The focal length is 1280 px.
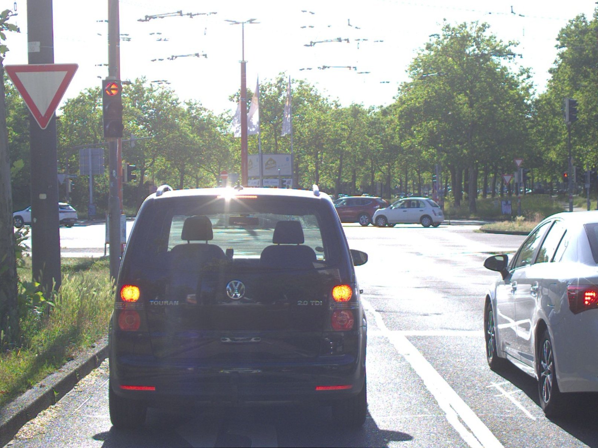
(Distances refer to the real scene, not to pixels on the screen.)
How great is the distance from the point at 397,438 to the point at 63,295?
244 inches

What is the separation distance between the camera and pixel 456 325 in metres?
16.1

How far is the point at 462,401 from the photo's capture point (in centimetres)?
983

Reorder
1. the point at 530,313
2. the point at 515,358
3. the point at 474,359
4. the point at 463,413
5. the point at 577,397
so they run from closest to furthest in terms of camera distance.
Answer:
the point at 577,397, the point at 463,413, the point at 530,313, the point at 515,358, the point at 474,359

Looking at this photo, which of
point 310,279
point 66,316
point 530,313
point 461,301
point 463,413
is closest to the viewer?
point 310,279

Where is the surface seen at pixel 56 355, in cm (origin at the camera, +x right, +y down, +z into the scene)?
(-214, 115, 1129)

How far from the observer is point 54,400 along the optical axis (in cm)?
930

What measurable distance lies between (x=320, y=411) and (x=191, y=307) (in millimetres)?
1108

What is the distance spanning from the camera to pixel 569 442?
27.3 ft

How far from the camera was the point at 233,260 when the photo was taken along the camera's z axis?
986 centimetres

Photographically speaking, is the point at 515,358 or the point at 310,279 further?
the point at 515,358

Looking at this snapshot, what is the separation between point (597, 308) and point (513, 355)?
3130 mm

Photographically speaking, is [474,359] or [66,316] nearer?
[474,359]

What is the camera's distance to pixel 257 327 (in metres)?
7.99

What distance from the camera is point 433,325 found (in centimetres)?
1613

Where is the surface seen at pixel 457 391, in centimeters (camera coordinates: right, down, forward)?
(129, 136, 1048)

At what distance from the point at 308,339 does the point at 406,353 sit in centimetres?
519

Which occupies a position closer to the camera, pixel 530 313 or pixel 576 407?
pixel 576 407

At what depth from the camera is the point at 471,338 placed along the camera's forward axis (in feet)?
48.1

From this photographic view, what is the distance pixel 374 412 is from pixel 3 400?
2685 mm

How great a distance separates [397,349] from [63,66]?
194 inches

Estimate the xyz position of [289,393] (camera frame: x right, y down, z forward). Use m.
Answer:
(-0.06, 1.04, 7.94)

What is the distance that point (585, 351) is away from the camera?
846 cm
